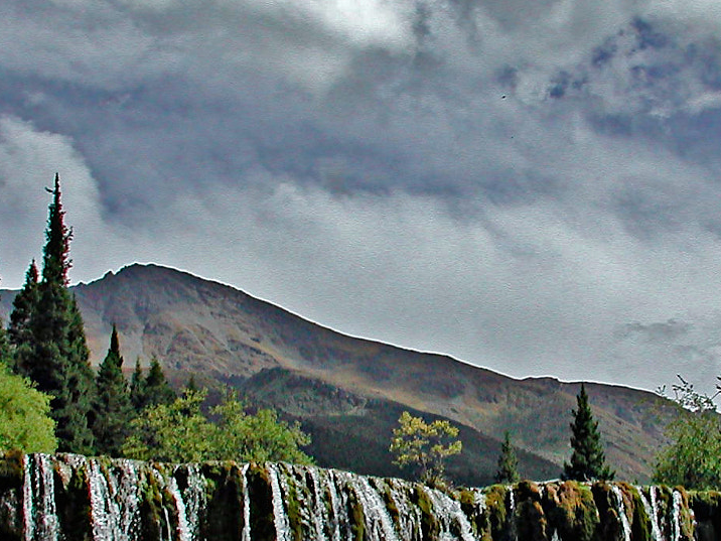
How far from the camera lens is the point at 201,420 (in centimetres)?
8035

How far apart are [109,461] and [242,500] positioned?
4638mm

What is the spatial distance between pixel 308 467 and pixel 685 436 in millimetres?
38103

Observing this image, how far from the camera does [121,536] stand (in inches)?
1168

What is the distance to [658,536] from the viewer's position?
38433 millimetres

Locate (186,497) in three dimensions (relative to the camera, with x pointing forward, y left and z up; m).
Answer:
(31.60, 5.78, -7.69)

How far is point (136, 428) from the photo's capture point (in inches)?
3169

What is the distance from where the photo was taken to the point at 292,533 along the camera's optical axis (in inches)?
1274

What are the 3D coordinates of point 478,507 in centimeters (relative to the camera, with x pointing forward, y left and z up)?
(3745, -490, -984)

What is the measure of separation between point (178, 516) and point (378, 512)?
25.3 feet

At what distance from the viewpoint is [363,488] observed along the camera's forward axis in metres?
35.0

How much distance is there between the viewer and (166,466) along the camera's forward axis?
107 feet

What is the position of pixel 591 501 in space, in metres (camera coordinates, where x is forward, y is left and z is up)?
(38.54, -10.01, -9.99)

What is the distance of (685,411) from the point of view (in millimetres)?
64432

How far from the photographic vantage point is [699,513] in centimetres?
3993
